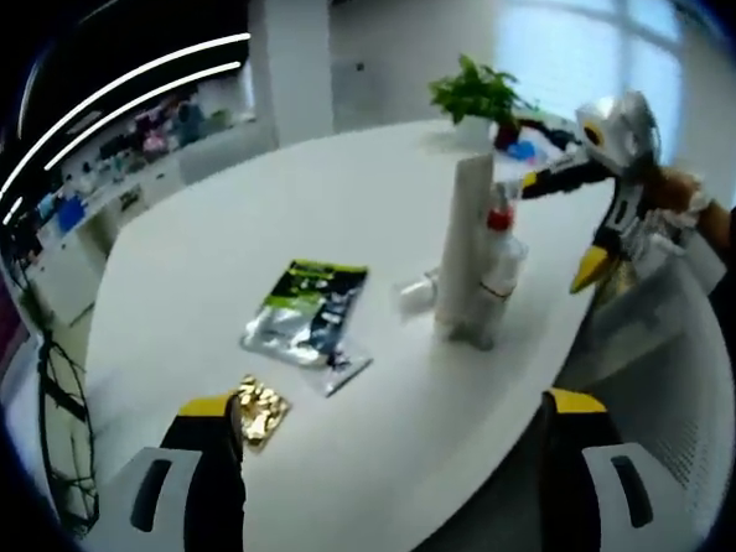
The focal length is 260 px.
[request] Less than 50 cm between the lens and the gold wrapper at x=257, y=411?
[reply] yes
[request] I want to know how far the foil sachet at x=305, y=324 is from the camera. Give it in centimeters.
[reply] 28.7
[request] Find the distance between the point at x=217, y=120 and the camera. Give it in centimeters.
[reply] 273.5
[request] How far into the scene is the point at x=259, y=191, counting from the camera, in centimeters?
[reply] 63.0
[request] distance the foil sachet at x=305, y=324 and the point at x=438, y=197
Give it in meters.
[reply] 0.385
